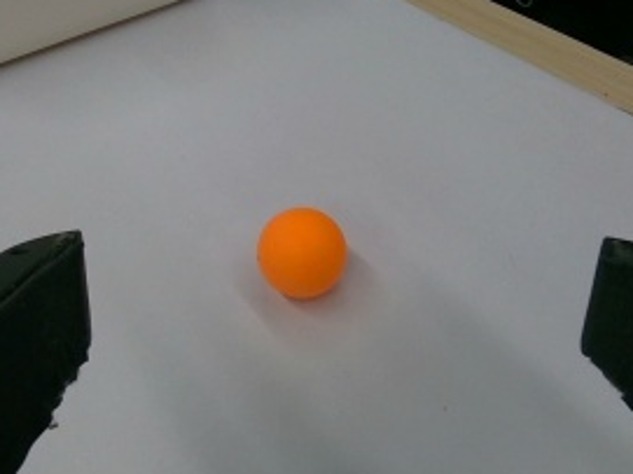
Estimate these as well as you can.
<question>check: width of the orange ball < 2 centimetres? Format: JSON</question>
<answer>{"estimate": false}</answer>
